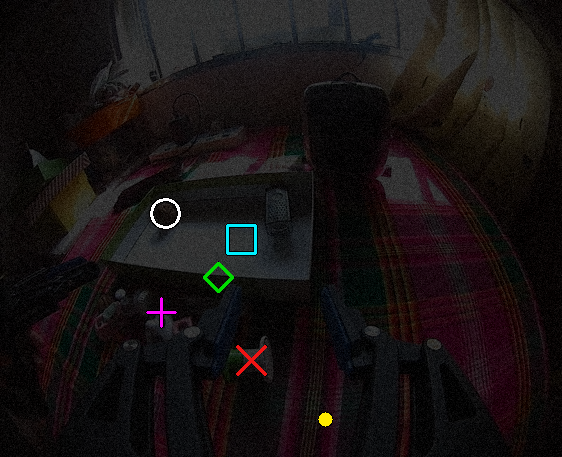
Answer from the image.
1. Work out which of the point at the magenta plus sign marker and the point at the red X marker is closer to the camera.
the point at the red X marker
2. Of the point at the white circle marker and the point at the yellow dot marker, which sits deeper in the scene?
the point at the white circle marker
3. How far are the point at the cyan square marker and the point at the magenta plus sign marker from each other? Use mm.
113 mm
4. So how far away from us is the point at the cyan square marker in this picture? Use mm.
231 mm
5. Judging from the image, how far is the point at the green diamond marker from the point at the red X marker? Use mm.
68 mm
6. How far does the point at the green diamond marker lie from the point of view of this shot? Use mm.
160 mm
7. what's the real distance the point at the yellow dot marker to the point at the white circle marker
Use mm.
277 mm
